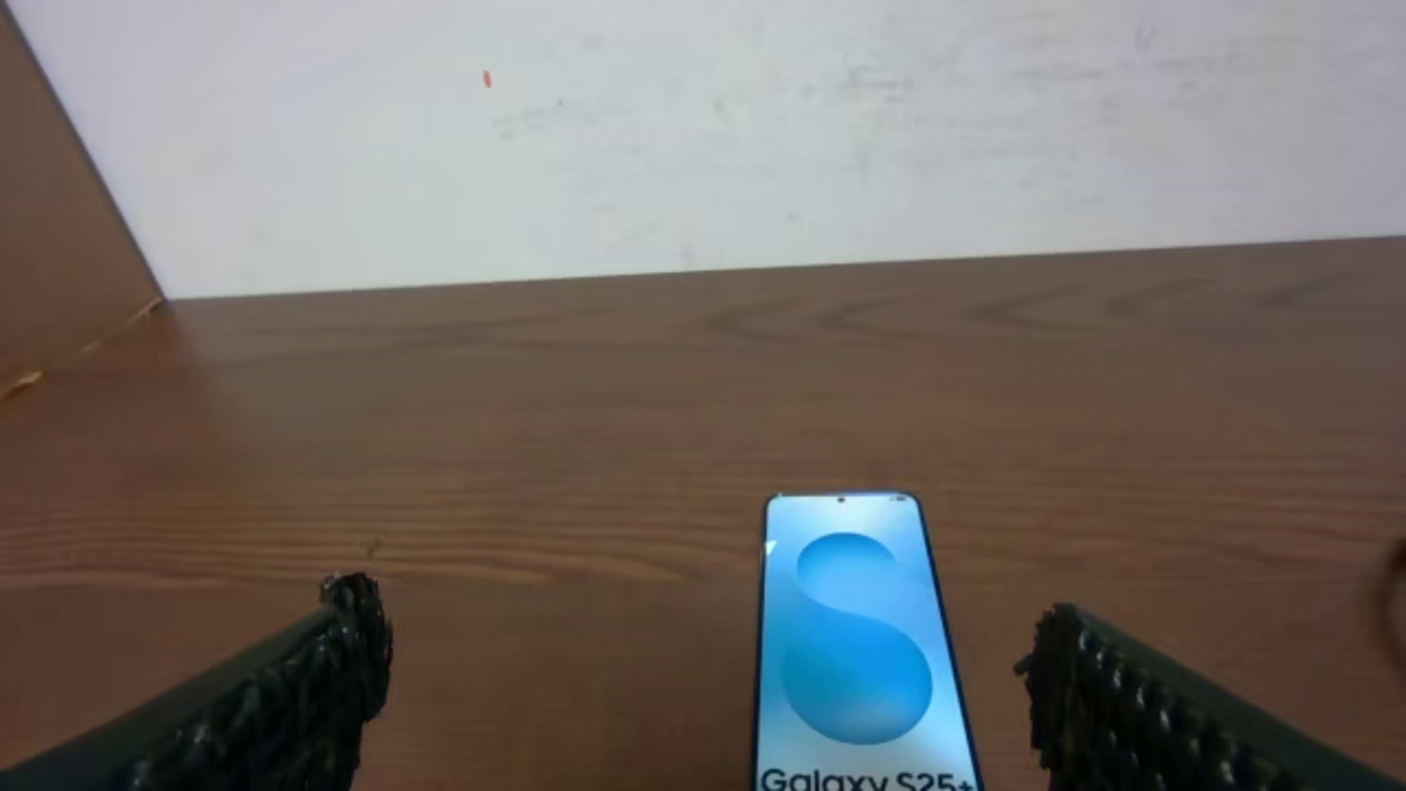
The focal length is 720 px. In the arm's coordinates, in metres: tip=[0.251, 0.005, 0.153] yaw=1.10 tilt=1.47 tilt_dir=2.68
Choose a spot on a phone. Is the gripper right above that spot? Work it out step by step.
Phone: pixel (862, 710)
Spot straight below the gripper: below the image
Offset right in the image ≈ 0.045 m
Offset up in the image ≈ 0.092 m
Image right, in the arm's axes = (cos(yaw), sin(yaw)) = (cos(1.10), sin(1.10)) = (0.454, 0.891)
Image up, in the arm's axes = (-sin(yaw), cos(yaw)) = (-0.891, 0.454)
Move = offset right × image right + offset up × image up = 0.045 × (0.454, 0.891) + 0.092 × (-0.891, 0.454) = (-0.062, 0.082) m
New position = tip + move = (0.251, 0.005) + (-0.062, 0.082) = (0.189, 0.087) m
Length of the move = √((-0.062)² + 0.082²) = 0.103 m
Lined up (within 0.02 m)? 0.103 ≥ 0.02, so no
